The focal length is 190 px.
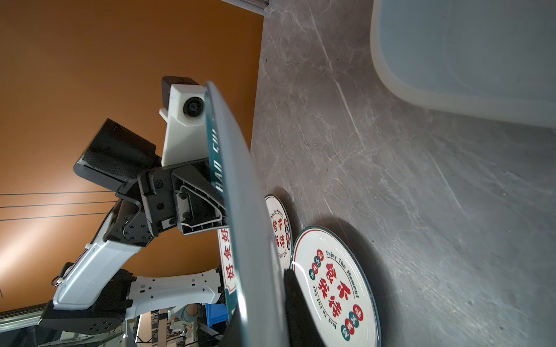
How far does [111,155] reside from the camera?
0.220m

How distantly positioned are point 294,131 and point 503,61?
0.320m

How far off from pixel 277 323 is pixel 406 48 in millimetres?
206

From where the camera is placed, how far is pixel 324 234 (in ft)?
1.064

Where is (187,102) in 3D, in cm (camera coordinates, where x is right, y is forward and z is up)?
(-7.8, 18.2, 5.7)

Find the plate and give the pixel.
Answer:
[240, 195]

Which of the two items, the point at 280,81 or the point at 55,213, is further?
the point at 55,213

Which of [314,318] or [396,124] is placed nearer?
[396,124]

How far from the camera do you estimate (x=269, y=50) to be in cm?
58.0

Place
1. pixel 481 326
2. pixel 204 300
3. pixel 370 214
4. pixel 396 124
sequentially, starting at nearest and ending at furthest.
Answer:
pixel 481 326
pixel 396 124
pixel 370 214
pixel 204 300

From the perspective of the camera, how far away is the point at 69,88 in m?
0.532

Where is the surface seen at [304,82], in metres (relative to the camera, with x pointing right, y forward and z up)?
(0.070, 0.417, 0.170)

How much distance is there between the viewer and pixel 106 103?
568mm

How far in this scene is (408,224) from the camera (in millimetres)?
222

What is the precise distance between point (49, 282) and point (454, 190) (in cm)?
105.7

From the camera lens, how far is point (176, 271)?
2.582 ft

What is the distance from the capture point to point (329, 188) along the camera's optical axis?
0.342m

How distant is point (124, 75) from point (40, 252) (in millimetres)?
576
